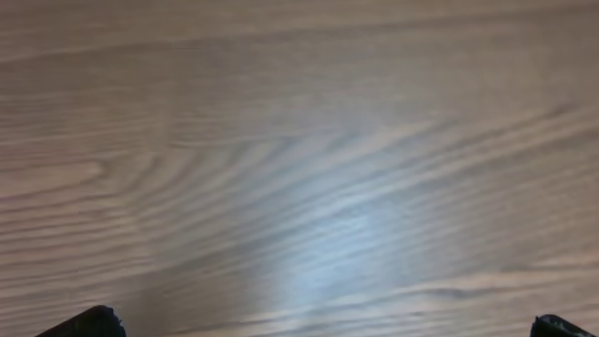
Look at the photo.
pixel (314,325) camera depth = 29 centimeters
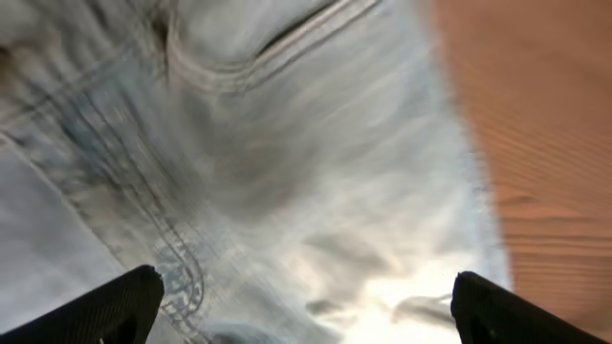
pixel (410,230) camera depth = 22 centimeters
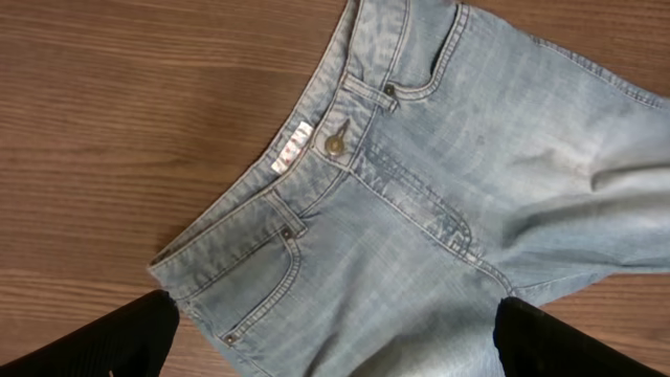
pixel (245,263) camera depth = 32 centimeters
